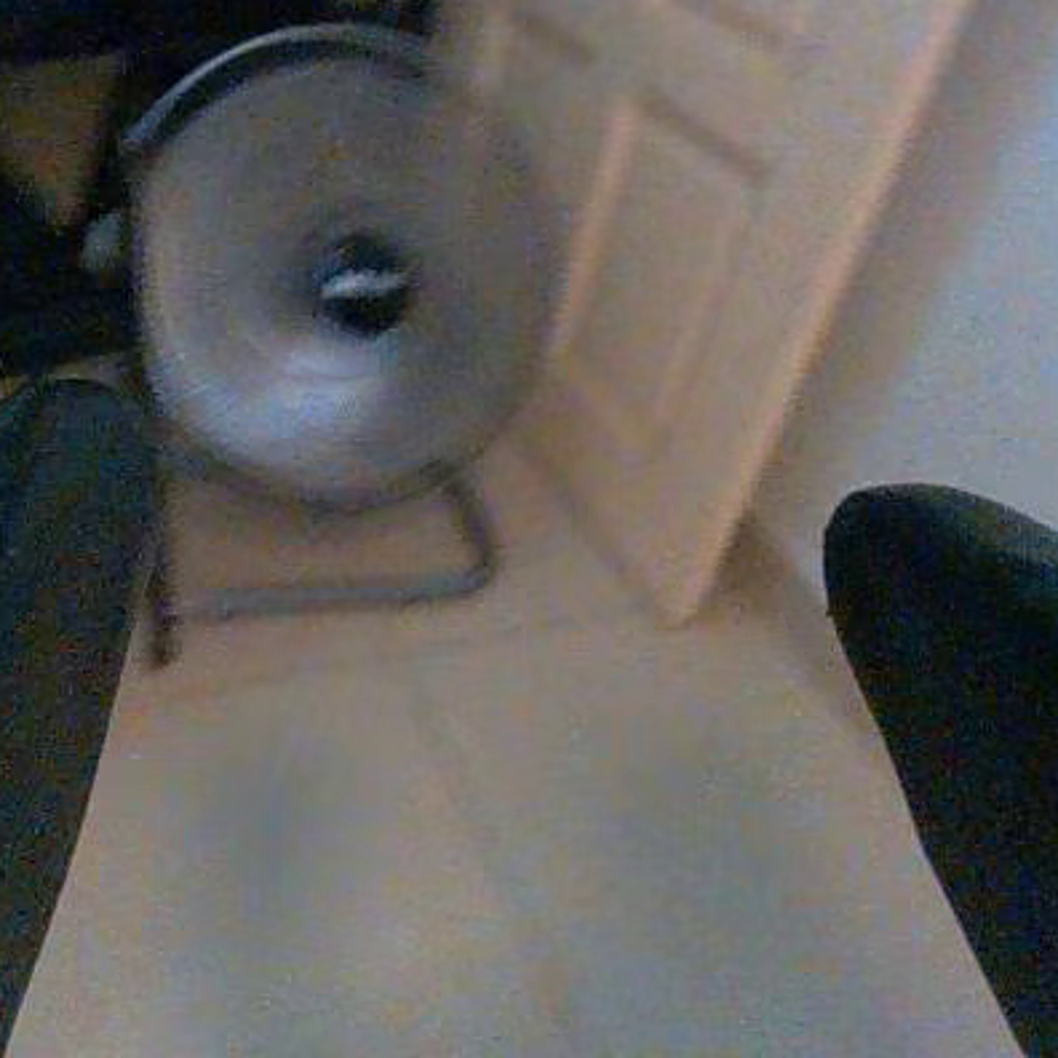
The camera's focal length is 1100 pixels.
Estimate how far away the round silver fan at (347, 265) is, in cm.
98.0
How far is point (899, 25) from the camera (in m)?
0.839
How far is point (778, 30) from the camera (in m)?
0.938
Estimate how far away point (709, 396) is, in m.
1.057
